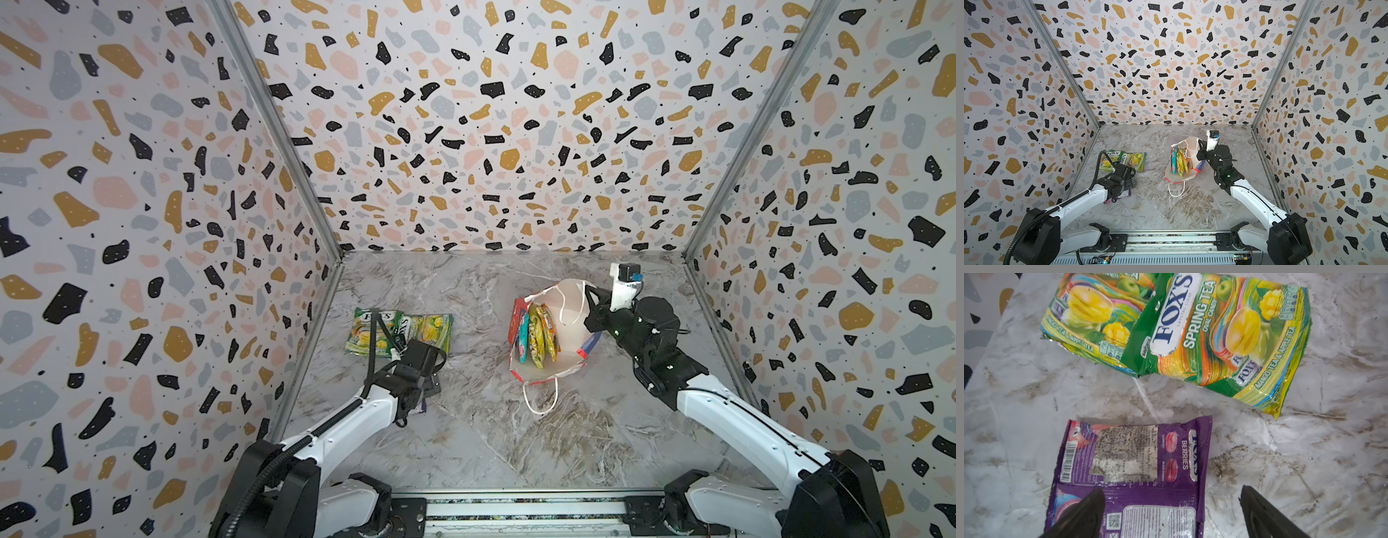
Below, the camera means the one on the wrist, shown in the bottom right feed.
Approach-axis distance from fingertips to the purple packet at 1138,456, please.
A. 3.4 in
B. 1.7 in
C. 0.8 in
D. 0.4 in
B
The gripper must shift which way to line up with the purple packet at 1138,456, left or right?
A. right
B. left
B
